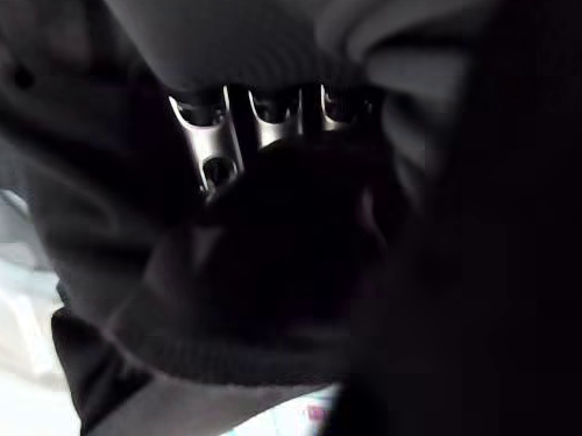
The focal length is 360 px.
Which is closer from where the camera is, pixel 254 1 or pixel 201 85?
pixel 254 1

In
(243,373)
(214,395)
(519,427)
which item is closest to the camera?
(519,427)

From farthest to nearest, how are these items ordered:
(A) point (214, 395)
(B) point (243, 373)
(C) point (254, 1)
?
(A) point (214, 395) → (B) point (243, 373) → (C) point (254, 1)

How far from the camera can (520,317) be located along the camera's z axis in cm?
3.9

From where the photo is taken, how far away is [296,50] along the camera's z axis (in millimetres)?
71

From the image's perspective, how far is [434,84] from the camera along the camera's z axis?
0.057m

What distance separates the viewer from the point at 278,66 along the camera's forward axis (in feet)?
0.249

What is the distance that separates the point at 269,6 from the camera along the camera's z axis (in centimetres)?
6.3

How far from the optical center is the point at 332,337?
80mm

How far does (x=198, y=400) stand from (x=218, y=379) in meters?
0.049

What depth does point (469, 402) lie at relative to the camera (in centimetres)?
3.6

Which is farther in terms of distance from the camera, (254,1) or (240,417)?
(240,417)

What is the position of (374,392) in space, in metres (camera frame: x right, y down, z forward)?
(0.010, 0.021, 0.042)

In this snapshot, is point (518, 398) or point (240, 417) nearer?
point (518, 398)

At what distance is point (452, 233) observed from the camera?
0.049 meters

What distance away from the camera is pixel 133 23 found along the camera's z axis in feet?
0.246

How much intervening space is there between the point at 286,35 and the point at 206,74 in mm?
22

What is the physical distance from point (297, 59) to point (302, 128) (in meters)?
0.031

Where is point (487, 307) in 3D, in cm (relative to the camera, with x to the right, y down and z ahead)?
(2.4, 1.1, 4.1)

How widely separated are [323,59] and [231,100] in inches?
1.20

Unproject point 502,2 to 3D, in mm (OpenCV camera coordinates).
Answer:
(28, -29, 47)

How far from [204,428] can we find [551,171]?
13.9 centimetres

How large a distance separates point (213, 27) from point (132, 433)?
0.151m
